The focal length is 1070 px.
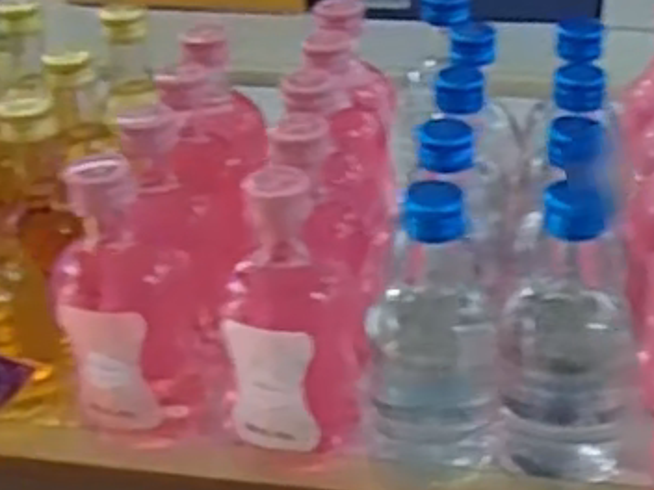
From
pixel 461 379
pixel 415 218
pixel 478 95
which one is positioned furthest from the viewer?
pixel 478 95

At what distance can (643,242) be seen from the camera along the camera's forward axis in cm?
37.4

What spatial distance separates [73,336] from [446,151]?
5.23 inches

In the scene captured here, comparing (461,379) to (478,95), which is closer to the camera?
(461,379)

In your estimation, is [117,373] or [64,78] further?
[64,78]

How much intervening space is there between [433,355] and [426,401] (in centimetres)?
1.4

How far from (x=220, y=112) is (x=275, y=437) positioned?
133mm

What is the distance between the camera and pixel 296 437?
13.33 inches

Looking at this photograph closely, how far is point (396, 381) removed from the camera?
0.325 meters

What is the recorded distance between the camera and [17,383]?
36.3 cm

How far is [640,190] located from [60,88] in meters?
0.217

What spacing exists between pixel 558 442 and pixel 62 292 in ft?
0.537

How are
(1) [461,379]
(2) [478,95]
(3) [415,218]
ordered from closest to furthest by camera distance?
1. (3) [415,218]
2. (1) [461,379]
3. (2) [478,95]

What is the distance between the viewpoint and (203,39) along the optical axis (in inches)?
15.92

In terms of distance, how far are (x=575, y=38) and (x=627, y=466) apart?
0.158 m

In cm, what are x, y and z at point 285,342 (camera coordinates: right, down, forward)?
(-1.3, 3.0, 32.6)

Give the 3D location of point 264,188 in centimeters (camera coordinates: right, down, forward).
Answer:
(-1.8, -1.6, 31.0)

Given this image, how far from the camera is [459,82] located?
0.367 metres

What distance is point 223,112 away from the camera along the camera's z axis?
16.18 inches

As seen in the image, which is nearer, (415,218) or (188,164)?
(415,218)

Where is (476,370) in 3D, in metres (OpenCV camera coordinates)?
(0.047, 0.039, 0.333)

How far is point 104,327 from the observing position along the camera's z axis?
1.114ft

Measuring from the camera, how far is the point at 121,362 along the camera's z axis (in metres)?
0.342
